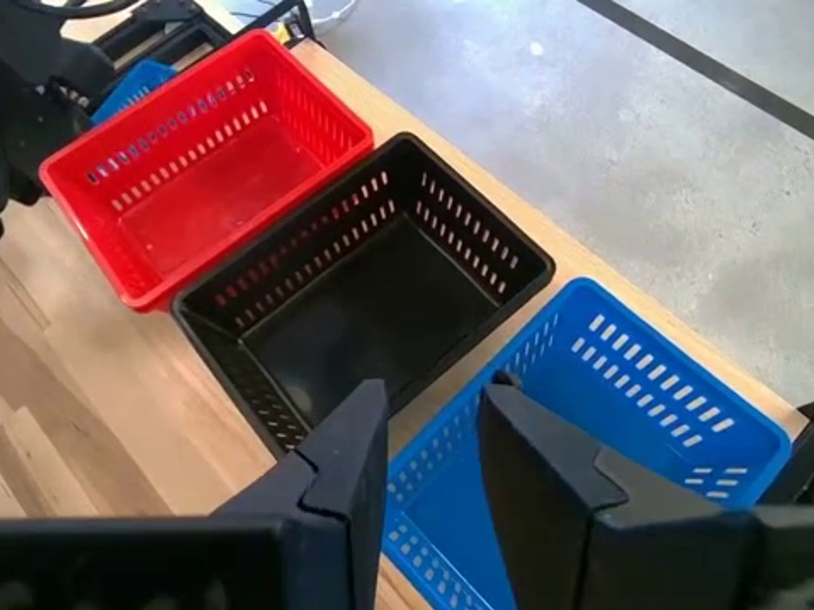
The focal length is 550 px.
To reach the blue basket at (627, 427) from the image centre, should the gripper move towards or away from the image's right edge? Towards.
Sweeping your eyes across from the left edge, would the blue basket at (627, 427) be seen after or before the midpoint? After.
